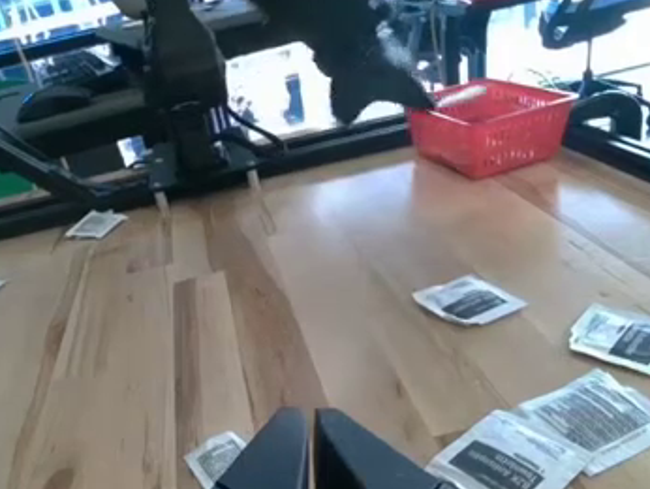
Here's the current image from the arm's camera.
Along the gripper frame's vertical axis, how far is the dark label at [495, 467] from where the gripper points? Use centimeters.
Down by 10.2 centimeters.
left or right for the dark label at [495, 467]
Right.
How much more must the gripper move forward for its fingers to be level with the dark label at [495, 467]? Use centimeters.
14.2 centimeters.
